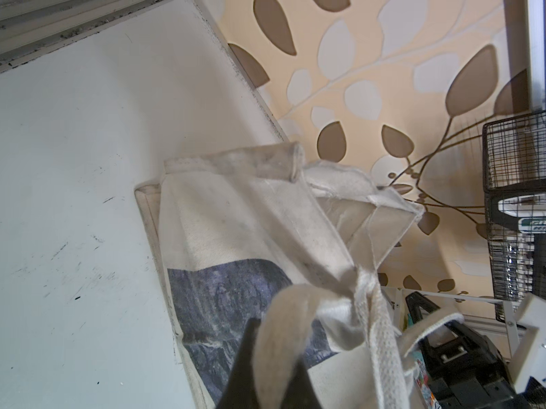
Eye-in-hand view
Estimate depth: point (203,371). about 24.9 cm
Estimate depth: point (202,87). about 40.5 cm
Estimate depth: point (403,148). about 48.5 cm
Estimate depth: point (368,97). about 44.9 cm
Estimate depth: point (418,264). about 71.7 cm
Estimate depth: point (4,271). about 21.2 cm
